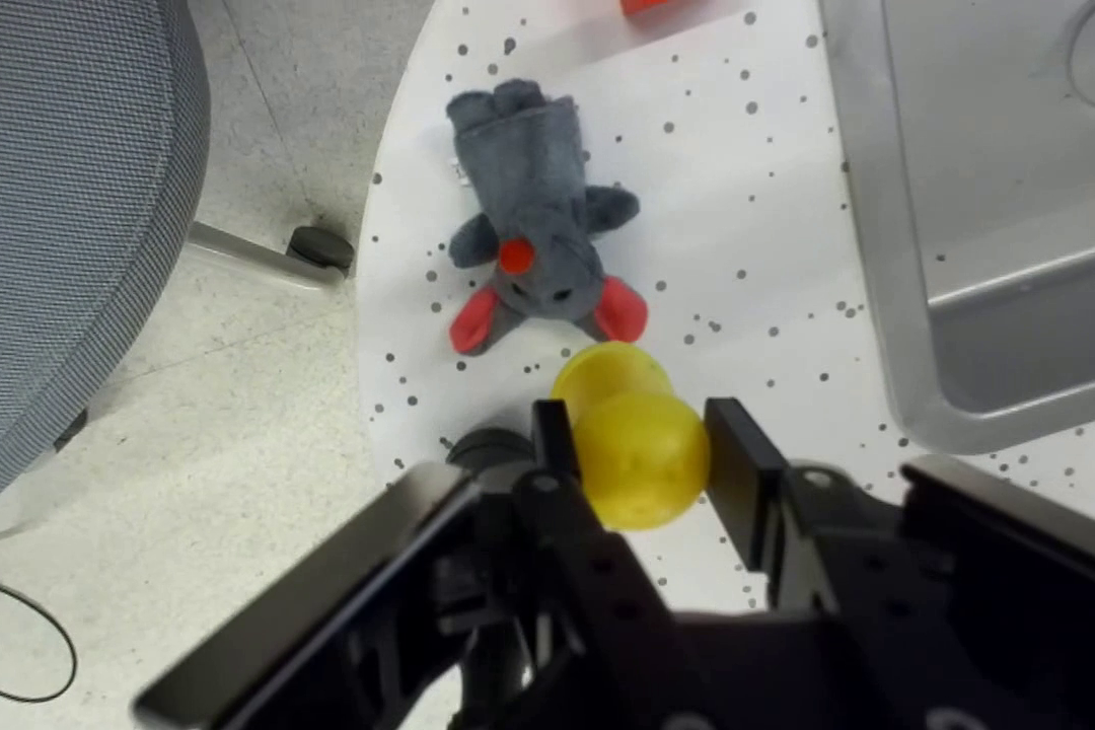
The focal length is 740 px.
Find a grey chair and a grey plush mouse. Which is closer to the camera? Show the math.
Grey chair: at (15, 204), depth: about 30.6 cm
Grey plush mouse: at (531, 193), depth: about 18.6 cm
Comparison: 18.6 < 30.6
Answer: grey plush mouse
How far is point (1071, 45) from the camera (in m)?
0.255
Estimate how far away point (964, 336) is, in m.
0.260
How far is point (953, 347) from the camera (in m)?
0.256
